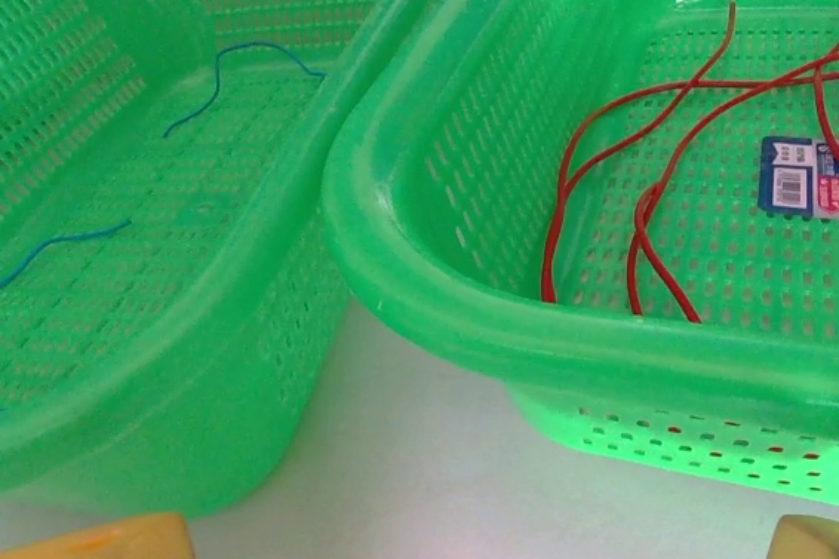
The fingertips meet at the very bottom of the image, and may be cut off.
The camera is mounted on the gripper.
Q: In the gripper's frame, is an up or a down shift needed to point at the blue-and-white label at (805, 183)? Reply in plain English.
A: In the end effector's frame, pointing straight at the blue-and-white label at (805, 183) requires the gripper to move up.
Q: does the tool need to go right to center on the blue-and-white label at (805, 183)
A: Yes.
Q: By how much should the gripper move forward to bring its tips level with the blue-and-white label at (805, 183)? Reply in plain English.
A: Depth-wise, along the approach, the blue-and-white label at (805, 183) lies in front of the fingers by 0.175m.
